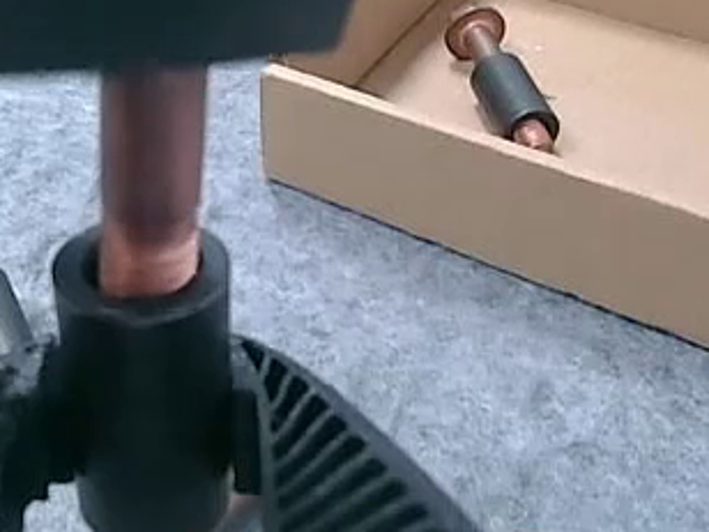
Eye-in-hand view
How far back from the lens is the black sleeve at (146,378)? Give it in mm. 110 millimetres
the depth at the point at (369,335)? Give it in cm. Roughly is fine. 28 centimetres
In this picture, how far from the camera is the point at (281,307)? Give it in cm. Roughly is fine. 28 centimetres
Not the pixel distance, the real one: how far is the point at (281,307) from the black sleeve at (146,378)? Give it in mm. 171 millimetres
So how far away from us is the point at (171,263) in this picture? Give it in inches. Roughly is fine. 4 inches
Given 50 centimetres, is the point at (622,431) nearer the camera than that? Yes
